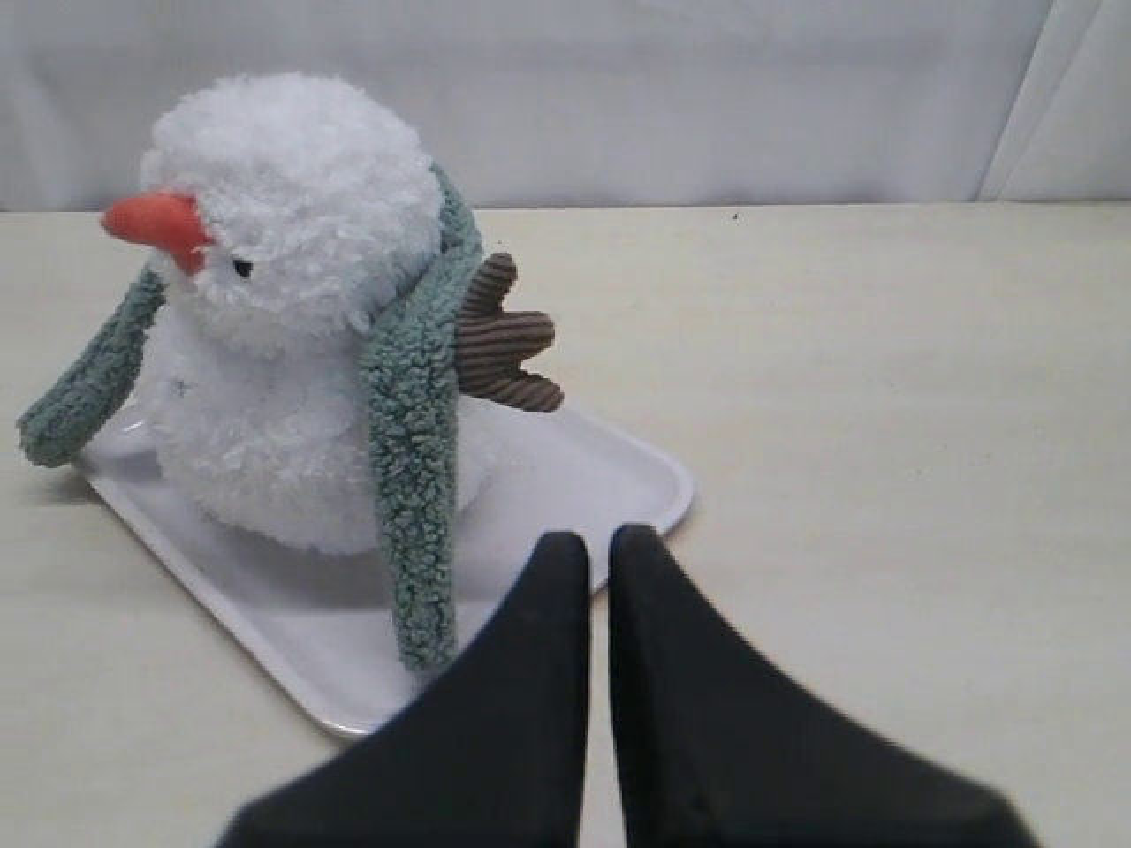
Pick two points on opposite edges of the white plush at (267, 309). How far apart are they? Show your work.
Physical size: about 16.9 cm
Endpoints: (222, 522), (318, 78)
Size in pixels = sqrt((318 - 222)^2 + (522 - 78)^2) = 454 px
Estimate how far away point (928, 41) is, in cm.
64.9
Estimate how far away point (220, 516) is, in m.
0.339
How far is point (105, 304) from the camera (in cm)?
56.3
